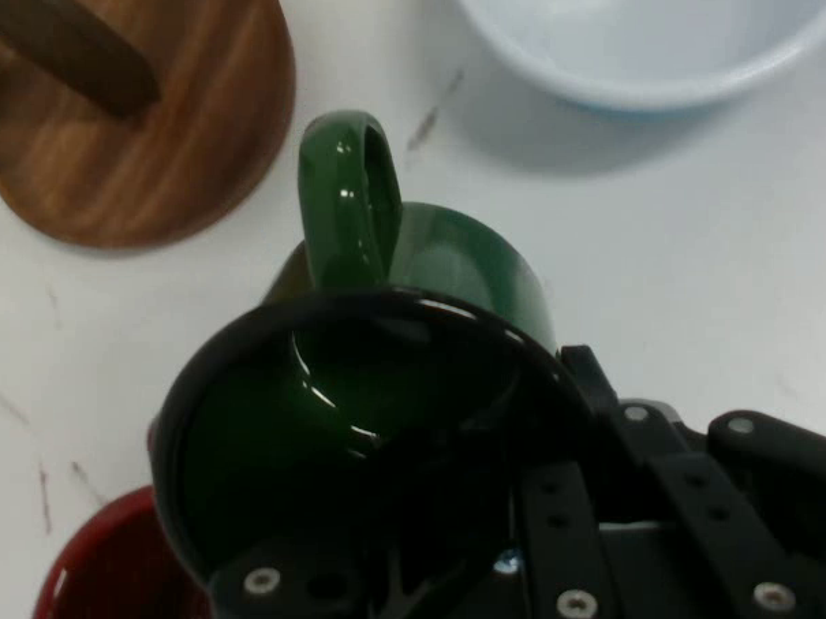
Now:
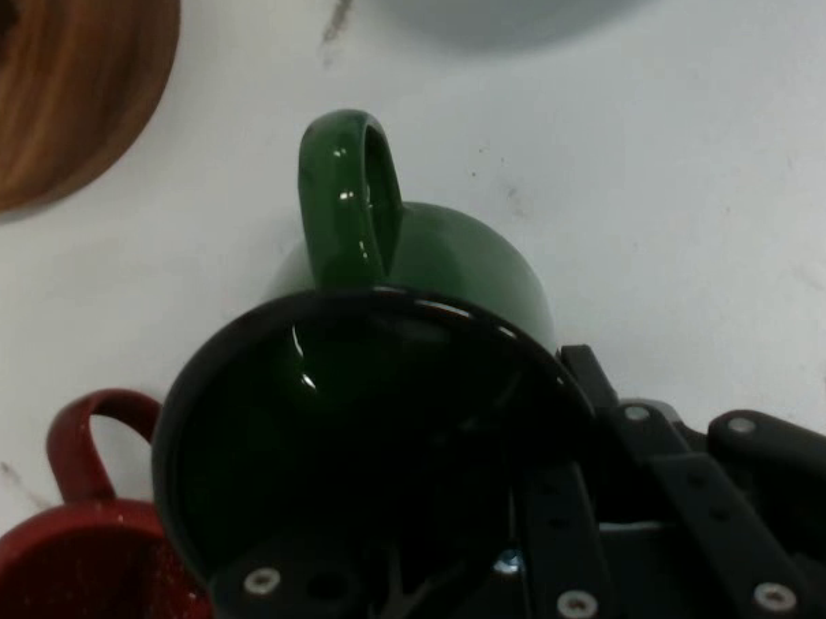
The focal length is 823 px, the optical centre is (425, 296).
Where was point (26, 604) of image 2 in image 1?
[110, 571]
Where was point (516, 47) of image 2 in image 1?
[564, 173]
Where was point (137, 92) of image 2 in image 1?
[249, 167]
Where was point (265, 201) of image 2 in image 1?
hidden
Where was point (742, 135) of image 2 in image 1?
[739, 266]
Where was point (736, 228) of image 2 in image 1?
[728, 340]
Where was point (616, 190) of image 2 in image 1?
[633, 297]
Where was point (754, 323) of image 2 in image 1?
hidden
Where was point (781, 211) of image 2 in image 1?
[766, 331]
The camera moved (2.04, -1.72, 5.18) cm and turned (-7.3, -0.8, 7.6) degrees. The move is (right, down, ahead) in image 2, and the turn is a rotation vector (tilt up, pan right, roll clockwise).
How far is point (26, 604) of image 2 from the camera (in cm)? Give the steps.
Same point in image 1: (110, 571)
Lens distortion: small
With the camera's turn undone = (110, 571) rotated by (7.3, 0.8, -7.6) degrees = (165, 494)
Disparity in x = 165 − 26 = 139 px
Pixels from centre = 165 − 425 = -260 px
Depth = (focal length × move right − pixels from centre × move ahead) / disparity = (823 × 2.04 − (-260) × 5.18) / 139 = (1678.92 − (-1346.8)) / 139 = 3025.72 / 139 = 21.8 cm
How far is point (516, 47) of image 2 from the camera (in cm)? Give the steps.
Same point in image 1: (564, 173)
Lens distortion: small
With the camera's turn undone = (564, 173) rotated by (7.3, 0.8, -7.6) degrees = (555, 44)
Disparity in x = 555 − 516 = 39 px
Pixels from centre = 555 − 425 = 130 px
Depth = (focal length × move right − pixels from centre × move ahead) / disparity = (823 × 2.04 − 130 × 5.18) / 39 = (1678.92 − 673.4) / 39 = 1005.52 / 39 = 25.8 cm
